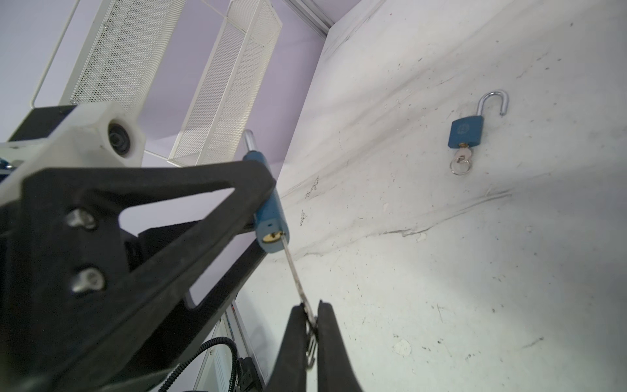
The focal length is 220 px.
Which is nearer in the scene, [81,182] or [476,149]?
[81,182]

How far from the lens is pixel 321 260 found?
1.056 ft

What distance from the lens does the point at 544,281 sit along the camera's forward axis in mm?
141

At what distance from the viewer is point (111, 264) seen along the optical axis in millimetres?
69

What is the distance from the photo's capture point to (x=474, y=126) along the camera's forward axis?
0.650ft

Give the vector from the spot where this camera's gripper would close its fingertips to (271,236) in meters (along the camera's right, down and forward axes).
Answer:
(-0.017, -0.030, 0.006)

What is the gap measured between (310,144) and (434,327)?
36.5 centimetres

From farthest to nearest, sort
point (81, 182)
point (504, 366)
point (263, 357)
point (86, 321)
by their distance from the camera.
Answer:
point (263, 357), point (504, 366), point (81, 182), point (86, 321)

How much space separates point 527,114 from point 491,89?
43 mm

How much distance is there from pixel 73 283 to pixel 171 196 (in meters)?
0.036

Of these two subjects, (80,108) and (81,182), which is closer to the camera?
(81,182)

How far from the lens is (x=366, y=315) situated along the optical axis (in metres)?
0.234

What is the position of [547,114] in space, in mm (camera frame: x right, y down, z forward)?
(179, -53, 166)

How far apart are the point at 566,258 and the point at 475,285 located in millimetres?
53

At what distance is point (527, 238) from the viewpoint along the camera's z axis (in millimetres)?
153

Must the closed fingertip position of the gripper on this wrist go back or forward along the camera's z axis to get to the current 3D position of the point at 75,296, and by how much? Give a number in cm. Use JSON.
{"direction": "back", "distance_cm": 3.7}

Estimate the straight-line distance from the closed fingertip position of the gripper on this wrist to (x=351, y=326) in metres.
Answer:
0.182

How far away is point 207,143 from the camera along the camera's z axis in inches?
14.50

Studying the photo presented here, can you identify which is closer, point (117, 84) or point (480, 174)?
point (480, 174)

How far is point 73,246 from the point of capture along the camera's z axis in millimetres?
64

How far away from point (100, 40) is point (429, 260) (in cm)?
50.3

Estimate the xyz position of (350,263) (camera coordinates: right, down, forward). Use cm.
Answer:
(5.1, 8.6, 27.5)

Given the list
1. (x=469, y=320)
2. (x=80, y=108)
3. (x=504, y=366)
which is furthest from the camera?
(x=469, y=320)

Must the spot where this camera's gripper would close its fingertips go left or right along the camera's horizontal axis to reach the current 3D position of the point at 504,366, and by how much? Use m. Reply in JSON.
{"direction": "right", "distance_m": 0.127}

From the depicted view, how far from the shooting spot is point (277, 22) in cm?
42.6

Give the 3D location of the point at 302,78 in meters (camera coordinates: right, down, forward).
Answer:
(-0.020, -0.290, 0.614)

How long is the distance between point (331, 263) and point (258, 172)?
0.786 ft
